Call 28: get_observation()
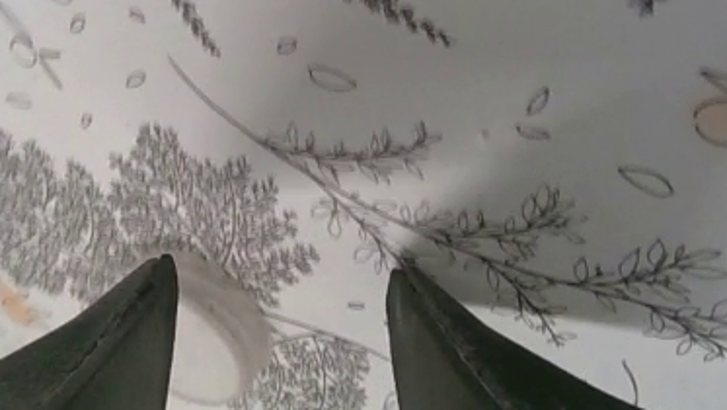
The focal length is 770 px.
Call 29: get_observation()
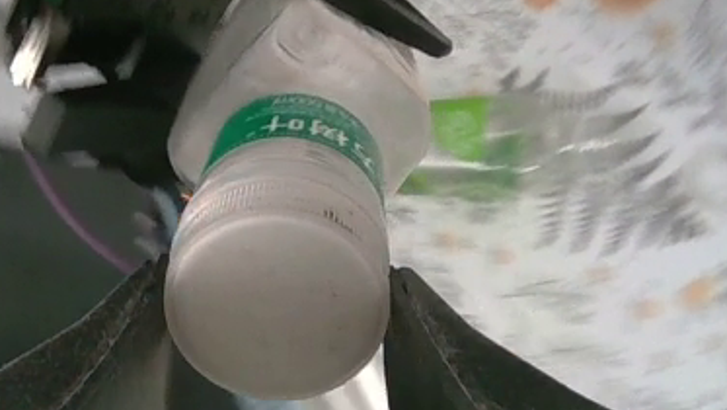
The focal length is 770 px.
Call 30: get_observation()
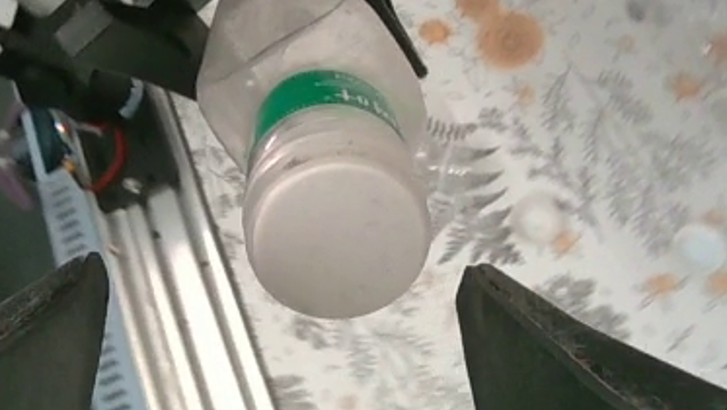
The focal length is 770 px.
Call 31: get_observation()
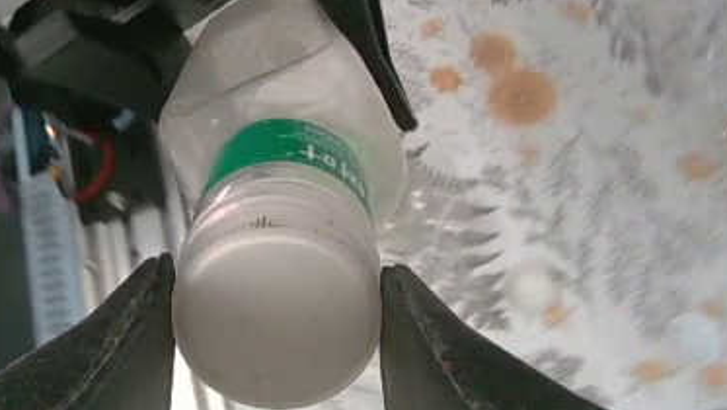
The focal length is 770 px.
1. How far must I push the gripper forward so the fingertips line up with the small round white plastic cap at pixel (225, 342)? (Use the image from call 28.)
11 millimetres.
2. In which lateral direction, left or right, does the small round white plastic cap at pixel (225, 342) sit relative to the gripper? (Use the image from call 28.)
Left.
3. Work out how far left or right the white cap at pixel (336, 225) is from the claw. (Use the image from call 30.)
Right 11 millimetres.
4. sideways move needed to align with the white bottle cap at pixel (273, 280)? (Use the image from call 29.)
Left 1 millimetre.
